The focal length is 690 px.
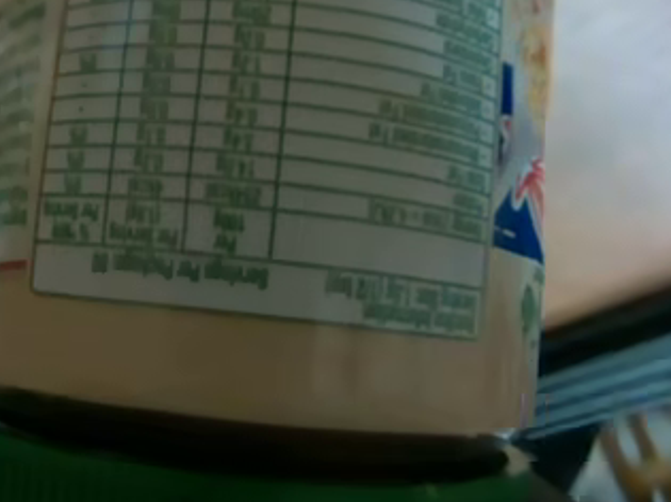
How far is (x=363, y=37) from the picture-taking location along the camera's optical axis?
0.065 m

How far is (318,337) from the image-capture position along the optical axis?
2.40 inches

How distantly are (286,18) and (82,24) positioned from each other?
0.020m

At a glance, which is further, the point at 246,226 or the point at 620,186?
the point at 620,186

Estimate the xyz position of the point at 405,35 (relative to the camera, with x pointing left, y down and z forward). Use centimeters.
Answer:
(-0.6, -2.0, 6.7)

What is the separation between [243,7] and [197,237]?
2.2 cm

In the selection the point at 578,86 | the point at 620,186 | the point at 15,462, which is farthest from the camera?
the point at 620,186

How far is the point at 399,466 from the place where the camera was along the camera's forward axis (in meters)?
0.068

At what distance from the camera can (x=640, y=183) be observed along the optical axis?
0.222 m

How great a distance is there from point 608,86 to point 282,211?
0.488 feet

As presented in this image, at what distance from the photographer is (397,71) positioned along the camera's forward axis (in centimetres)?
6.6

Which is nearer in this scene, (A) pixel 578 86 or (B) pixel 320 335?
(B) pixel 320 335

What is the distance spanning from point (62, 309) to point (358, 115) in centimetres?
3.2

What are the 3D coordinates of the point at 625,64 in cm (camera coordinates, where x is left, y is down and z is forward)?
(-6.9, -4.5, 18.1)

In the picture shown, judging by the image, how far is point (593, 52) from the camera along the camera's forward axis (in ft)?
0.577

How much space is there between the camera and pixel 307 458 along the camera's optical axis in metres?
0.062

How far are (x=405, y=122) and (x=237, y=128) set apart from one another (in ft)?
0.052

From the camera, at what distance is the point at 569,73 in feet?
0.593

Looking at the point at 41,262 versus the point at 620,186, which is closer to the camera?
the point at 41,262

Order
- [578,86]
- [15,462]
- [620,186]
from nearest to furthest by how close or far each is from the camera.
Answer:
[15,462], [578,86], [620,186]

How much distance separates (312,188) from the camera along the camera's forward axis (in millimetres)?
62

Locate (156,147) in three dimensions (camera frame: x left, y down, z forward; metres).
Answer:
(0.016, -0.009, 0.061)
